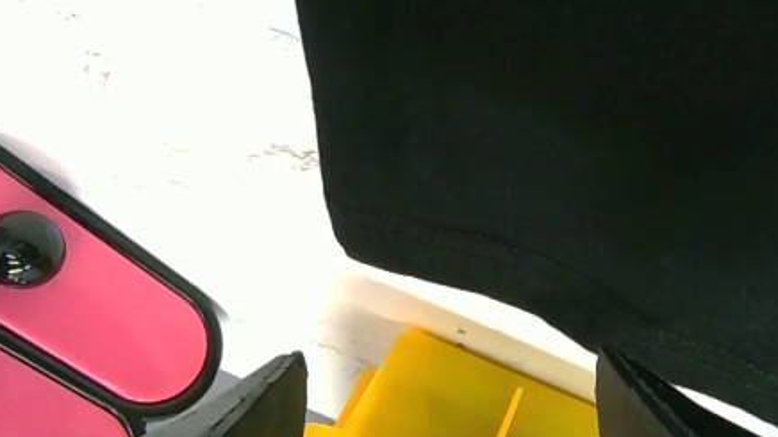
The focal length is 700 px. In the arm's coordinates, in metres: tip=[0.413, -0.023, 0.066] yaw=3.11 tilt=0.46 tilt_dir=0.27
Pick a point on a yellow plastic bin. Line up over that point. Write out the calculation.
Yellow plastic bin: pixel (455, 436)
Going straight down, the gripper lands at: (529, 203)
Offset right in the picture ≈ -0.006 m
Offset up in the picture ≈ -0.097 m
Picture right, in the arm's axes = (cos(yaw), sin(yaw)) = (cos(3.11), sin(3.11)) = (-1.000, 0.032)
Picture up, in the arm's axes = (-sin(yaw), cos(yaw)) = (-0.032, -1.000)
Move = offset right × picture right + offset up × picture up = -0.006 × (-1.000, 0.032) + (-0.097) × (-0.032, -1.000) = (0.009, 0.097) m
Target = tip + move = (0.413, -0.023) + (0.009, 0.097) = (0.422, 0.074) m
Distance to move = √(0.009² + 0.097²) = 0.097 m
Lined up to begin with (within 0.02 m)? 0.097 ≥ 0.02, so no
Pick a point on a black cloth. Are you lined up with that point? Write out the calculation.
Black cloth: pixel (673, 100)
Going straight down, the gripper lands at: (529, 203)
Offset right in the picture ≈ 0.025 m
Offset up in the picture ≈ 0.043 m
Picture right, in the arm's axes = (cos(yaw), sin(yaw)) = (cos(3.11), sin(3.11)) = (-1.000, 0.032)
Picture up, in the arm's axes = (-sin(yaw), cos(yaw)) = (-0.032, -1.000)
Move = offset right × picture right + offset up × picture up = 0.025 × (-1.000, 0.032) + 0.043 × (-0.032, -1.000) = (-0.026, -0.042) m
Target = tip + move = (0.413, -0.023) + (-0.026, -0.042) = (0.387, -0.065) m
Distance to move = √((-0.026)² + (-0.042)²) = 0.049 m
Lined up (within 0.02 m)? 0.049 ≥ 0.02, so no
